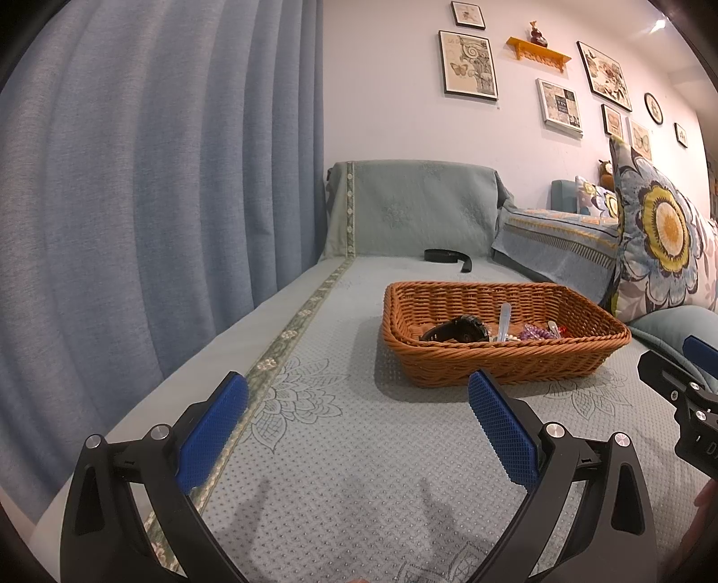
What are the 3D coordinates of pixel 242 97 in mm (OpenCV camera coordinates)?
(-281, -482, 496)

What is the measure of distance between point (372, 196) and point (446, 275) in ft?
1.966

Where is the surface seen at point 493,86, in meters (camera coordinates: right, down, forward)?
(0.727, -1.138, 1.029)

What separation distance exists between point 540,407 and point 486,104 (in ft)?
5.026

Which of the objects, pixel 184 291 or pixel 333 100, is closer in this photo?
pixel 184 291

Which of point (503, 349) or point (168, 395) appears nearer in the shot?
point (503, 349)

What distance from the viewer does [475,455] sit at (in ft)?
0.550

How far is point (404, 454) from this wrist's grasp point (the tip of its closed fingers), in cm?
10.1

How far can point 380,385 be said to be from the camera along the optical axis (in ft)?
0.867

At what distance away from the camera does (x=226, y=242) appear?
56.7 cm

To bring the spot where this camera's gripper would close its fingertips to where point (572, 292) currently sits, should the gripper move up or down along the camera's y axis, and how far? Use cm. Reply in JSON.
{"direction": "up", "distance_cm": 4.2}

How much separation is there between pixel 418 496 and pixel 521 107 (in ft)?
5.664

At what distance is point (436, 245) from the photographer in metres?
1.127

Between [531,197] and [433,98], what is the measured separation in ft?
2.432

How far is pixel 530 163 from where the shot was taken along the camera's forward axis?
3.795 ft

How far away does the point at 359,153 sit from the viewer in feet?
4.134

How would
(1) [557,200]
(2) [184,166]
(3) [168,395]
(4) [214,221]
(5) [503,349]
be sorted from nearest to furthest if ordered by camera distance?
(5) [503,349] < (3) [168,395] < (2) [184,166] < (4) [214,221] < (1) [557,200]

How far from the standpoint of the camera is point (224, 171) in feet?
1.700

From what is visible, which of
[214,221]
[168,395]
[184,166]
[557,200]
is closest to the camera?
[168,395]

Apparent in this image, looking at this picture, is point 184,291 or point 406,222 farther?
point 406,222

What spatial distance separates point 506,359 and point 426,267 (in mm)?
701

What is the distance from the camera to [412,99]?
3.749 ft

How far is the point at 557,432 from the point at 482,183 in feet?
4.243

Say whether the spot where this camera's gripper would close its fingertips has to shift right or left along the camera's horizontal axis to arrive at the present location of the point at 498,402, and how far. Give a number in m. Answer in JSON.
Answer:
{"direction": "right", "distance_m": 0.048}

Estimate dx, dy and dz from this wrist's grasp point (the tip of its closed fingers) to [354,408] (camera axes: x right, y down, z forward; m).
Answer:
(-0.004, 0.065, 0.102)

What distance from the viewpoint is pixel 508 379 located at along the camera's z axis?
0.239 metres

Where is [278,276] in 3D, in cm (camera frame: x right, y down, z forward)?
(-25.1, -6.5, 83.8)
